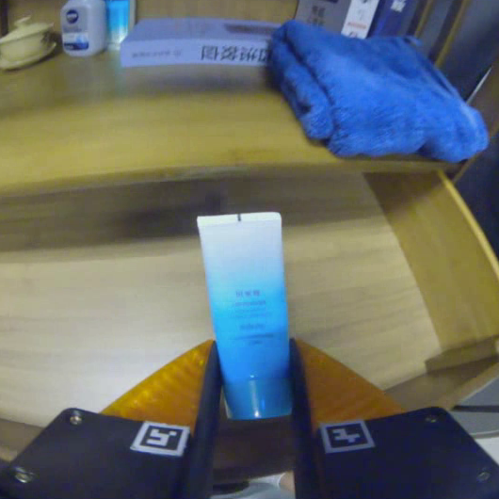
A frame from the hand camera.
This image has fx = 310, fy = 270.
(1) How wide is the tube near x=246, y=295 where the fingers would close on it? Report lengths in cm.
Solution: 3.4cm
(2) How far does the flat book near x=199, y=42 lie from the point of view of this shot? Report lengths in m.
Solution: 0.251m
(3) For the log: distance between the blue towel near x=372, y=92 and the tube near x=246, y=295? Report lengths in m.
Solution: 0.162m
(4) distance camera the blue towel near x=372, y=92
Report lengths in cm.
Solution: 17.2cm
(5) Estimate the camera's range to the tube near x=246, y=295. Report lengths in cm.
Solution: 13.1cm
